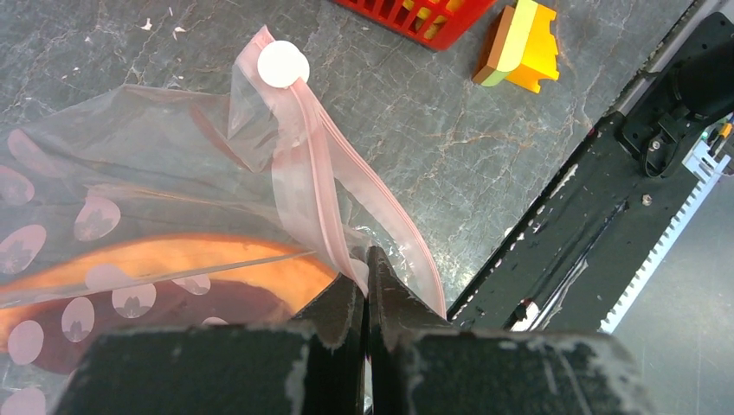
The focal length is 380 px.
(1) How far from the camera would you say pixel x=609, y=119 is?
Solution: roughly 14.7 in
(2) Tell me the distance from the viewpoint to pixel x=591, y=282.
Solution: roughly 13.6 in
(3) Where along the depth axis is pixel x=434, y=318, counting from the camera?
Solution: roughly 3.2 in
(4) Does pixel x=1, y=173 fall at a range of less than 5 in from the camera? Reply YES or NO.
Solution: NO
